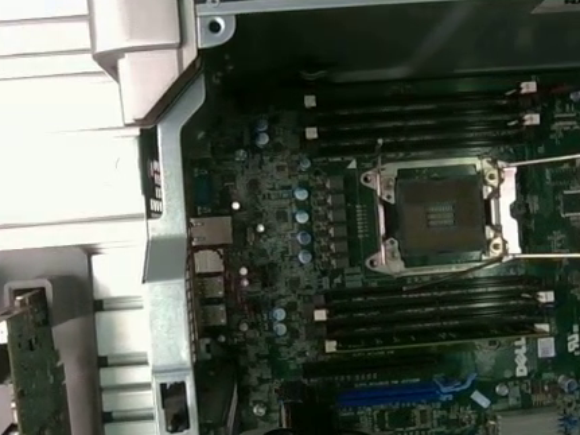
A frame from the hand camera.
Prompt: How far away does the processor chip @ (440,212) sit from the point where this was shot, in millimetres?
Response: 352 millimetres

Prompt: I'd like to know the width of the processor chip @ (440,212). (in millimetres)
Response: 58 millimetres

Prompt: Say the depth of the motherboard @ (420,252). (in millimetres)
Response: 352 millimetres

